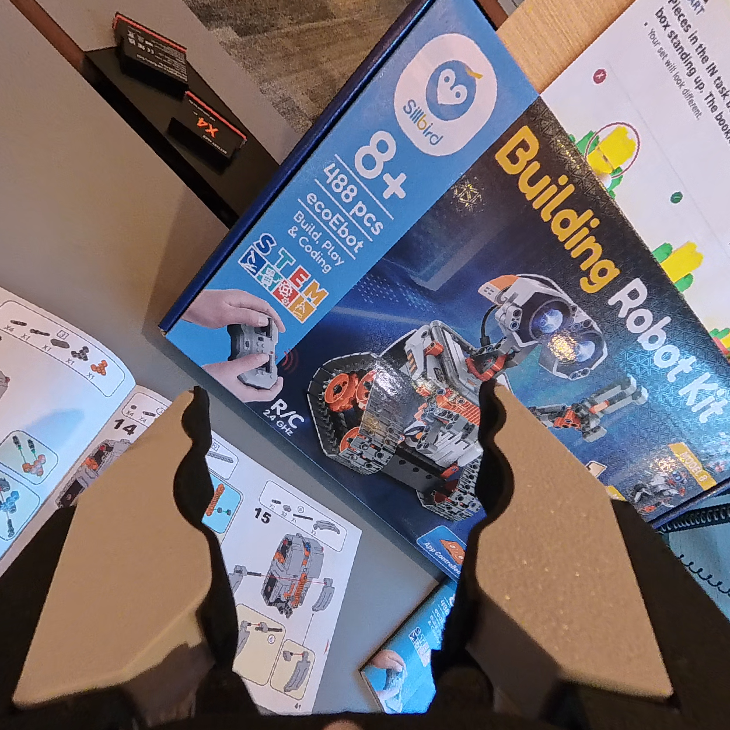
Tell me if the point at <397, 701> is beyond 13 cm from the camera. yes
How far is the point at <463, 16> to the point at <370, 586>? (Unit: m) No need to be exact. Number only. 0.32
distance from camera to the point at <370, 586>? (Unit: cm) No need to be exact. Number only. 32
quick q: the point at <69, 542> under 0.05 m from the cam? no
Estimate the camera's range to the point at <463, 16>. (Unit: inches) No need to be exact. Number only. 9
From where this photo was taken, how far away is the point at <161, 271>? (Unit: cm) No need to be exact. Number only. 33
